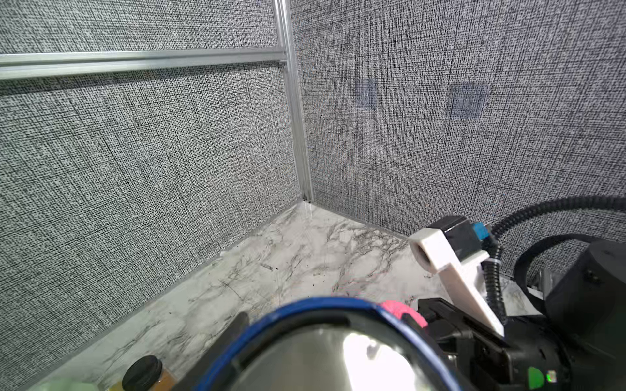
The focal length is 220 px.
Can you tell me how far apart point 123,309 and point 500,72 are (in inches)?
36.81

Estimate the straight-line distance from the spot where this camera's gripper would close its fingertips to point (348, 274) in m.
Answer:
0.45

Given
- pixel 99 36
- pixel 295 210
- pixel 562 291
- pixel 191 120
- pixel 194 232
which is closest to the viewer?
pixel 562 291

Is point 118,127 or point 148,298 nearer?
point 118,127

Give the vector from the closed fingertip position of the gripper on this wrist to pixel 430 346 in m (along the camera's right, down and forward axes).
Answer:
(0.037, -0.004, -0.022)

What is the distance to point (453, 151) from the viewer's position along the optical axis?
0.51m

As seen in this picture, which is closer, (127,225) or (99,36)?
(99,36)

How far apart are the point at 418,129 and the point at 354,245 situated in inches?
12.65

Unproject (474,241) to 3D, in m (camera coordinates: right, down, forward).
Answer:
(0.126, 0.032, 0.178)

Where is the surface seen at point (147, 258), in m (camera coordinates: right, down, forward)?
(-0.427, 0.138, 0.537)

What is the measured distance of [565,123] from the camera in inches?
15.08

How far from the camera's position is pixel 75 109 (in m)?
0.39

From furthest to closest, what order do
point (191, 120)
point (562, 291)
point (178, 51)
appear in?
point (191, 120) > point (178, 51) > point (562, 291)

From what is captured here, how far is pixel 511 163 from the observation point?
453mm

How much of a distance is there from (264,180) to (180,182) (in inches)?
10.11

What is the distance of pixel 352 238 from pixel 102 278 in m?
0.59

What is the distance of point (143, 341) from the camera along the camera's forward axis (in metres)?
0.43

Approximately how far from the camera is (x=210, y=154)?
0.60 meters

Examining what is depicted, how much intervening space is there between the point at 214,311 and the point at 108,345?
0.20 m

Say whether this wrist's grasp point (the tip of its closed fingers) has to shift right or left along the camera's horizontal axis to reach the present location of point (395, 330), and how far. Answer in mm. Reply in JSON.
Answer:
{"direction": "right", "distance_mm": 26}

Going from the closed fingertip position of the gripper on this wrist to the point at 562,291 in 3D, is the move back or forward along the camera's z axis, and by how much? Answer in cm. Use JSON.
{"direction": "forward", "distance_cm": 7.3}

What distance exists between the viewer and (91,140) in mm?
420

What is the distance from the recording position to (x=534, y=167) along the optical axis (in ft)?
1.42

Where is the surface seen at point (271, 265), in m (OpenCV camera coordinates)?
(-0.123, 0.159, 0.560)

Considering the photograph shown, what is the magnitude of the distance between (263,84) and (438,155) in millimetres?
527

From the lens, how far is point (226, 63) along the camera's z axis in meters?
0.55
